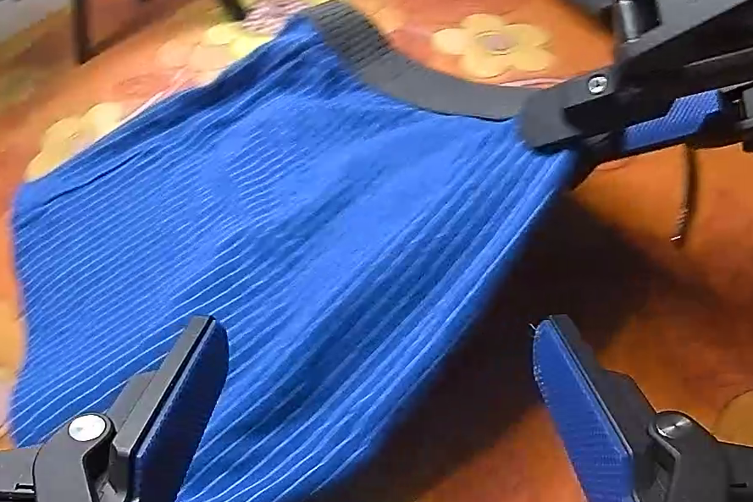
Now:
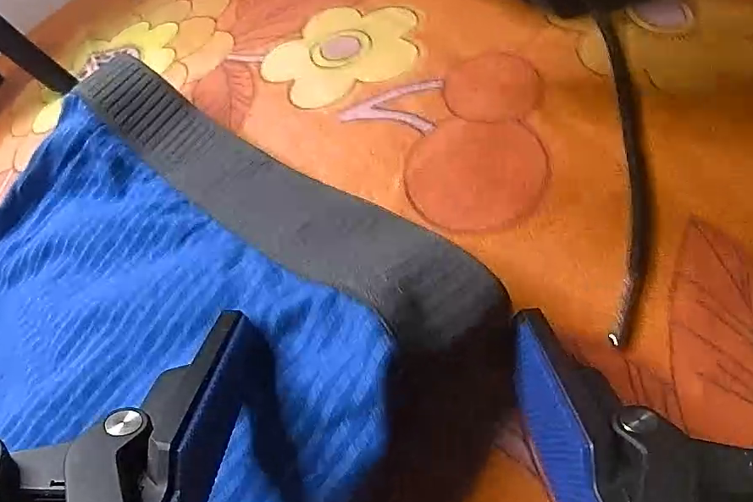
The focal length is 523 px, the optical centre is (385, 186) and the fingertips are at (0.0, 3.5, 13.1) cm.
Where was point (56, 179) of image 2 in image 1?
[268, 75]
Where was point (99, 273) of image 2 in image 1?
[312, 148]
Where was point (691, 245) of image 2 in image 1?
[720, 205]
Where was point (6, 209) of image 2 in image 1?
[214, 88]
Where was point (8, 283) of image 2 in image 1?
[208, 145]
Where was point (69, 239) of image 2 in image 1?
[280, 120]
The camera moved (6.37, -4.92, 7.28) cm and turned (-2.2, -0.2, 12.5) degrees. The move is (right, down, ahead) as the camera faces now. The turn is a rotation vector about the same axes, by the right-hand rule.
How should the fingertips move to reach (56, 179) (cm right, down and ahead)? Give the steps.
Same point in image 1: (268, 75)
Lens distortion: too large to triangulate
Estimated depth ~ 18.4 cm
Right of the camera ~ -13.5 cm
Down from the camera ~ -0.3 cm
From the fingertips = (right, down, depth) - fingertips = (-13.5, -0.3, 18.4) - (0.0, 3.5, 13.1) = (-13.5, -3.8, 5.3) cm
Between the fingers? no
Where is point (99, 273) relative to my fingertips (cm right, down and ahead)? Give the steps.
Same point in image 1: (312, 148)
Lens distortion: too large to triangulate
Estimated depth ~ 15.6 cm
Right of the camera ~ -9.7 cm
Down from the camera ~ 3.0 cm
From the fingertips = (right, down, depth) - fingertips = (-9.7, 3.0, 15.6) - (0.0, 3.5, 13.1) = (-9.7, -0.5, 2.5) cm
Between the fingers? no
